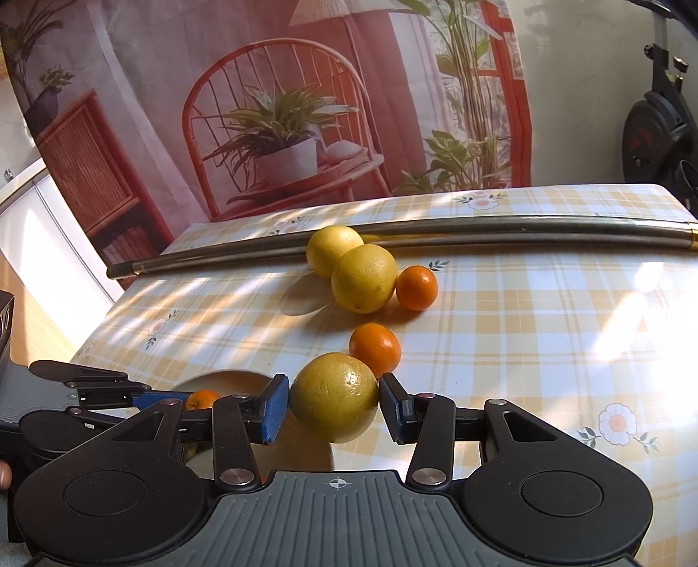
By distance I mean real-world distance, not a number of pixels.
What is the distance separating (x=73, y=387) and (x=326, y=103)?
67.1 centimetres

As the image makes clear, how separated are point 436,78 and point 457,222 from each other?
1.861ft

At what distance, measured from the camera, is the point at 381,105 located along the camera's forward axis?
2.077 feet

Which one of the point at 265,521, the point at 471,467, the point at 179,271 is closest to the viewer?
the point at 265,521

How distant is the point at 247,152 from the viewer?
0.624 m

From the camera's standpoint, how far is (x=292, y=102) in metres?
0.581

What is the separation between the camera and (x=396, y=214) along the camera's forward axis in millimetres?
401

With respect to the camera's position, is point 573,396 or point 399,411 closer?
point 399,411

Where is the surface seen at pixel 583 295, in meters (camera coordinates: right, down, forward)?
(0.206, -0.008, 0.212)

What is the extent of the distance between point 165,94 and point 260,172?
0.922 feet

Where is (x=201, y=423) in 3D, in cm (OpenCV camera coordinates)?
(-3.8, 3.4, 8.4)

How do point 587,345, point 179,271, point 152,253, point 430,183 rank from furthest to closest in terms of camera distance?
point 430,183 > point 152,253 > point 179,271 > point 587,345

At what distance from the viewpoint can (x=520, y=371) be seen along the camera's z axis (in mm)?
192

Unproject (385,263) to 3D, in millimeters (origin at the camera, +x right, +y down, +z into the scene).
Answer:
(41, -32, 255)

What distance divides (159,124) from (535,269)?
2.295 ft

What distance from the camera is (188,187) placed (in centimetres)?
63.6

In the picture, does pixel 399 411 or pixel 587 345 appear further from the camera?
pixel 587 345

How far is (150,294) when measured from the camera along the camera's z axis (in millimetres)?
459

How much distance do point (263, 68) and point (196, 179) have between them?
0.280 metres

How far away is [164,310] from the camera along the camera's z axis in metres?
0.404

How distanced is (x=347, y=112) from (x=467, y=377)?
0.634 metres

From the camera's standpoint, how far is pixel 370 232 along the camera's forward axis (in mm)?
333

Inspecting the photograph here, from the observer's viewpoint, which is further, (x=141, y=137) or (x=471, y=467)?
(x=141, y=137)
